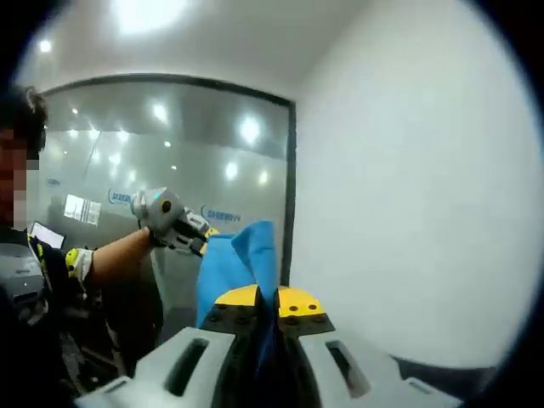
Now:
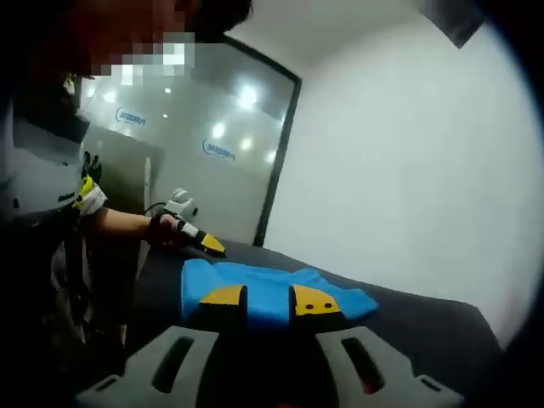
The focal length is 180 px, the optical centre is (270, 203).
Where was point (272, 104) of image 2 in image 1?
[270, 142]
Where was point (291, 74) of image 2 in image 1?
[283, 100]
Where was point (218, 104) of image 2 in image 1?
[210, 160]
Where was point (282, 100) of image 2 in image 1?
[280, 135]
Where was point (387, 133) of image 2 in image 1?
[407, 158]
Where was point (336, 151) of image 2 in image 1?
[349, 192]
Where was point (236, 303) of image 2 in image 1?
on the gripper
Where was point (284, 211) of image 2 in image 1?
[305, 266]
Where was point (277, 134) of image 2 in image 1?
[282, 177]
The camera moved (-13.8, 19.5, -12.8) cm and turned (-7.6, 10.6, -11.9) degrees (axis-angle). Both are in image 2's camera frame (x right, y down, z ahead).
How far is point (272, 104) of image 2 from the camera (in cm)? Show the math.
In image 1: (270, 142)
Lens distortion: too large to triangulate
Estimated depth ≈ 134.0 cm
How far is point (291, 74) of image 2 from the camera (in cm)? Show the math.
In image 1: (283, 100)
Lens distortion: too large to triangulate
Estimated depth ≈ 142.1 cm
